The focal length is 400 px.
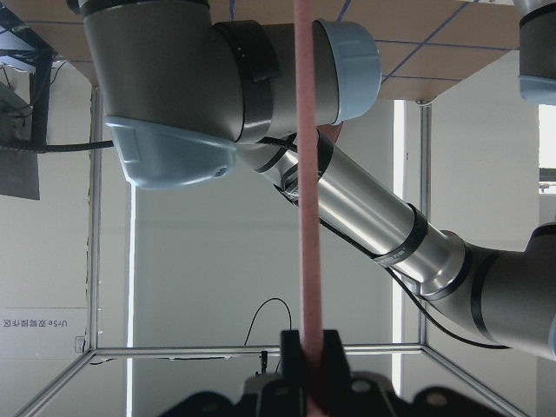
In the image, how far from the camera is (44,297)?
8.013ft

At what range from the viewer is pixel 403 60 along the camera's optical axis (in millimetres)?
1119

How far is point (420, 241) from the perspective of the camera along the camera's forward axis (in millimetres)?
465

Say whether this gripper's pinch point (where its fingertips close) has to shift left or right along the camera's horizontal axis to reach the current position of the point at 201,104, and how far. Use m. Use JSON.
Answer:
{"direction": "left", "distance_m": 0.058}

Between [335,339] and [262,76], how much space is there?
6.63 inches

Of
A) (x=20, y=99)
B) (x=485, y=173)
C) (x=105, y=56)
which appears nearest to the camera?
(x=105, y=56)

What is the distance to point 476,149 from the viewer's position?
2.714 meters

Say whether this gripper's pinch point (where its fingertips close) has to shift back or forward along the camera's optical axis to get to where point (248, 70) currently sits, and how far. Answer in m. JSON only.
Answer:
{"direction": "forward", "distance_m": 0.086}

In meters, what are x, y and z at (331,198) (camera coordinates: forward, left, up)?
(0.429, -0.052, 0.008)

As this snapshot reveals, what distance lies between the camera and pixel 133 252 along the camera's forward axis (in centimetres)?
259.1

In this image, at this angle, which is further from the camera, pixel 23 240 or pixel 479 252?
pixel 23 240

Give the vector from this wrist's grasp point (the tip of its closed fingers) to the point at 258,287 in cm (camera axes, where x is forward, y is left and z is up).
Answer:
(247.0, 17.1, -47.1)

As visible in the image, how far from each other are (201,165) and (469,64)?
1.133 m

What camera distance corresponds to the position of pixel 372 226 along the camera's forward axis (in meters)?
0.446

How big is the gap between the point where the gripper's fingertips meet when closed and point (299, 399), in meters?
0.052

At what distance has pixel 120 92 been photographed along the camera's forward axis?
0.224 meters

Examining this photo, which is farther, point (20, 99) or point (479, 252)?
point (20, 99)

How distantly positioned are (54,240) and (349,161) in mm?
2517

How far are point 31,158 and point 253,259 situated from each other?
5.149 ft

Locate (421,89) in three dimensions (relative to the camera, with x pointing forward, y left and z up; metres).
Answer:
(1.362, -0.471, 0.397)

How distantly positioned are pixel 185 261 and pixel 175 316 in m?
0.364

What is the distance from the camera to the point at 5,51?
1125 mm

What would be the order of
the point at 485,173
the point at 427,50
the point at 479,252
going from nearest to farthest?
the point at 479,252, the point at 427,50, the point at 485,173

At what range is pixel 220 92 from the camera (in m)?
0.240

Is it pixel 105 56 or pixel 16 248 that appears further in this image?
pixel 16 248

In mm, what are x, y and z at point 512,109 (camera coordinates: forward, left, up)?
(2735, -1571, 657)

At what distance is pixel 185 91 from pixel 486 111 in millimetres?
2939
